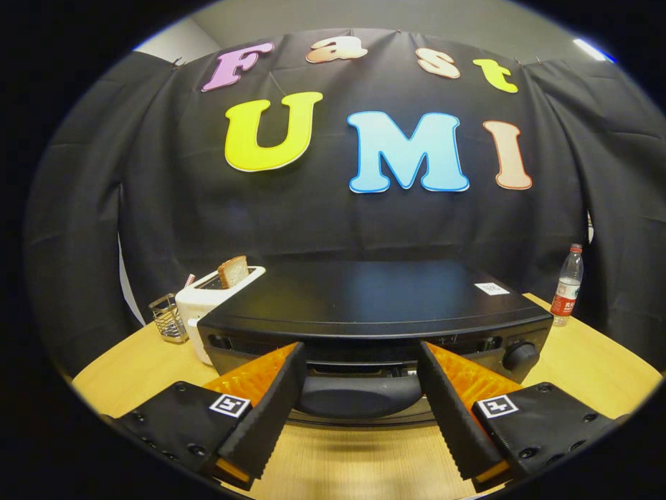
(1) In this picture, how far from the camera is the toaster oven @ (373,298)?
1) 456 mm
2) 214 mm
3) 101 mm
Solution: 2
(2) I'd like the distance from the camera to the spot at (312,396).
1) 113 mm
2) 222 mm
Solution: 1
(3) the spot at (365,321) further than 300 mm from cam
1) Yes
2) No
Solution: 2
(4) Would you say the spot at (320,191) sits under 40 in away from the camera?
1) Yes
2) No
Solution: 1
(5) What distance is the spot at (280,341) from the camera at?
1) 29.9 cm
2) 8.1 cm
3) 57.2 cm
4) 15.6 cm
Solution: 4
